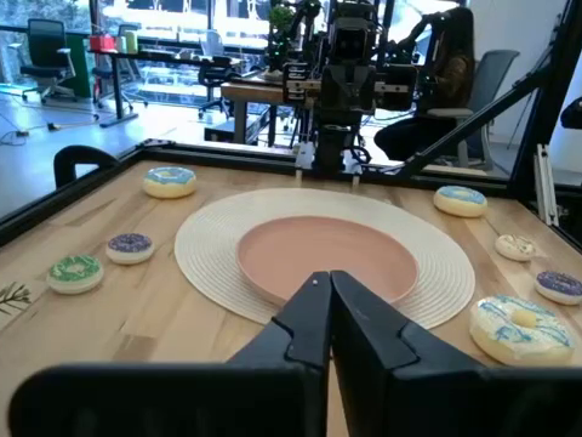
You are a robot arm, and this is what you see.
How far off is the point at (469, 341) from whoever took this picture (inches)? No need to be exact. 14in.
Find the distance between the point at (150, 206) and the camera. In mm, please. 568mm.
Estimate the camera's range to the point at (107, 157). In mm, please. 666mm.
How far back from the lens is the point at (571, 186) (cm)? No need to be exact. 76cm.
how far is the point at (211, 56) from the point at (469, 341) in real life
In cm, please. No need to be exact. 363cm.
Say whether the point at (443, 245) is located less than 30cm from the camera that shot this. No.
